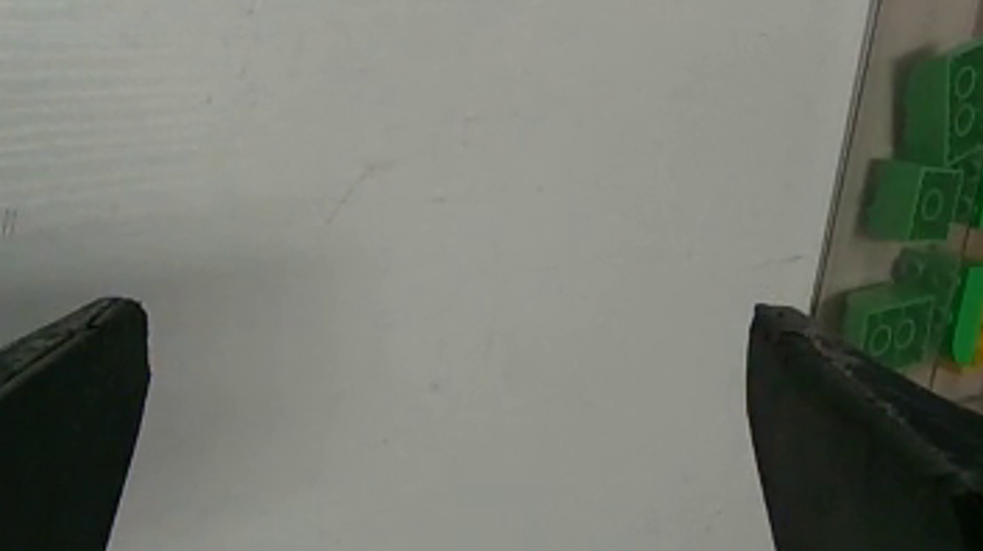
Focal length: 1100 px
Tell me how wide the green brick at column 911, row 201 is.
Approximately 1.3 inches.
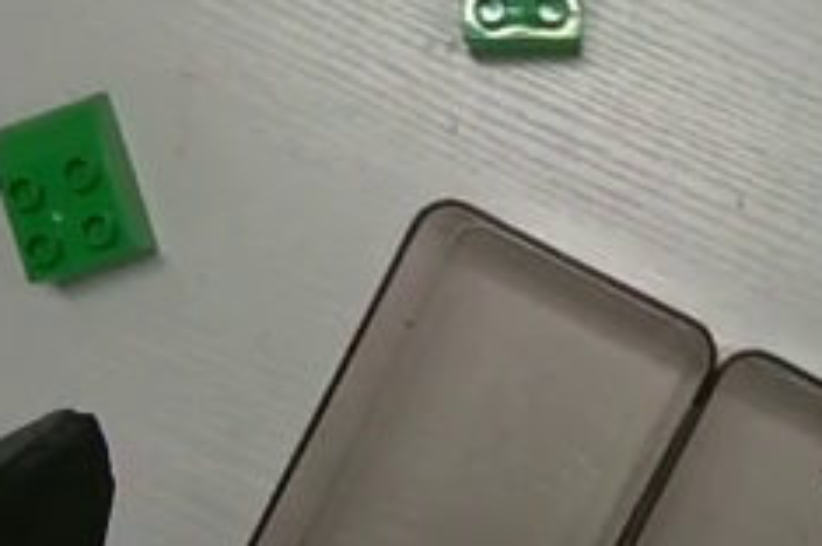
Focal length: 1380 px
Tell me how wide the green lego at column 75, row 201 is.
Approximately 1.3 inches.
